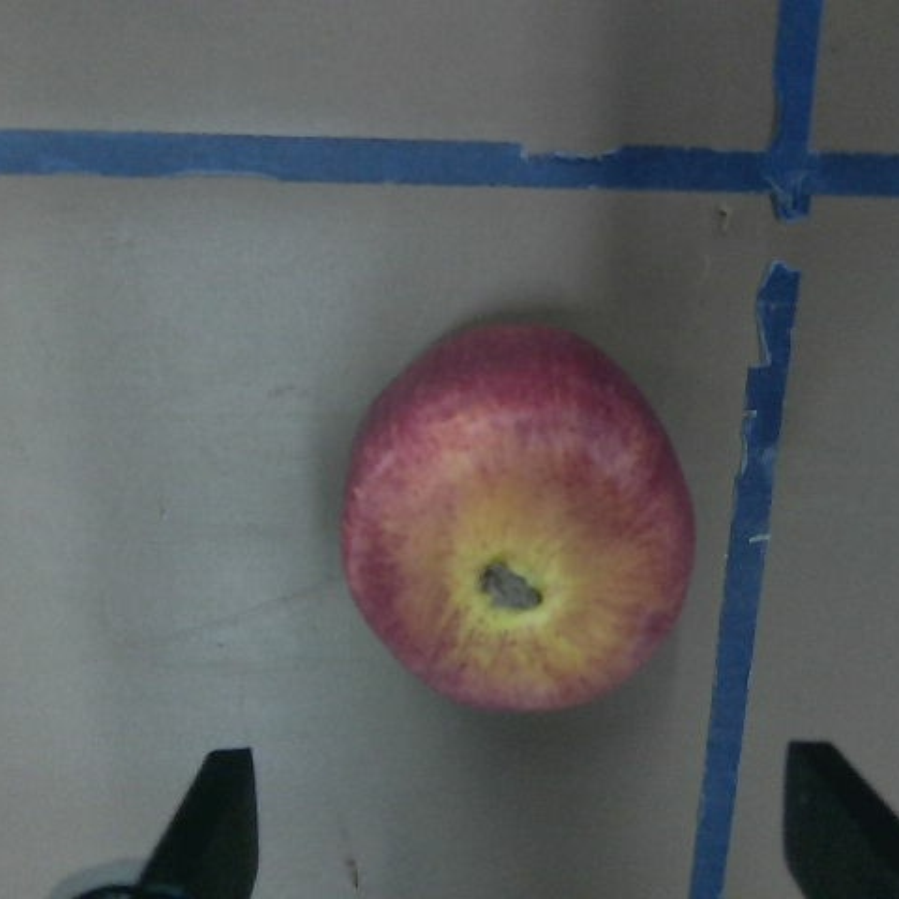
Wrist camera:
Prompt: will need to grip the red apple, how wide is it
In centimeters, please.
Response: 6.9 centimetres.

